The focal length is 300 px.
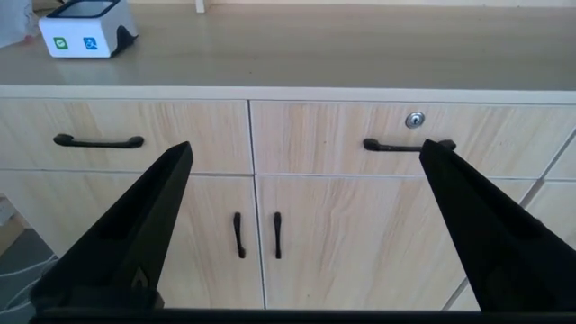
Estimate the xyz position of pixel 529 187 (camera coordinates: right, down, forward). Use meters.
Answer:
(0.432, 0.044, 0.519)

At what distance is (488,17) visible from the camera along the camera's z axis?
0.682m

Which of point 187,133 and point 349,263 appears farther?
point 349,263

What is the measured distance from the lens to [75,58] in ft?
1.471

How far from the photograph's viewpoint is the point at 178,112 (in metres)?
0.400

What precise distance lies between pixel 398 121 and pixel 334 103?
101 millimetres

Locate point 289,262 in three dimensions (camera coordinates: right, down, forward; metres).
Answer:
(0.004, 0.217, 0.643)

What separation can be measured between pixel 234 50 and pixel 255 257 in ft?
1.369

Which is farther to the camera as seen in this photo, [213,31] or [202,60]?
[213,31]

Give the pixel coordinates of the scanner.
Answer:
[85,32]

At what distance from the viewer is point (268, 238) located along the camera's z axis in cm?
59.1

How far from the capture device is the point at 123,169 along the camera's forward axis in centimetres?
47.0

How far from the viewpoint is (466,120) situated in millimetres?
421

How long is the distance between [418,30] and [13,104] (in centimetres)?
69.4

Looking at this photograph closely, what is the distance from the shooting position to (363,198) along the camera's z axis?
0.523 m

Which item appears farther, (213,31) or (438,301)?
(438,301)

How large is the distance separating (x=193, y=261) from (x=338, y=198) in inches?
14.00

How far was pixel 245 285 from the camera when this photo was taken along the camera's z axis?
712mm
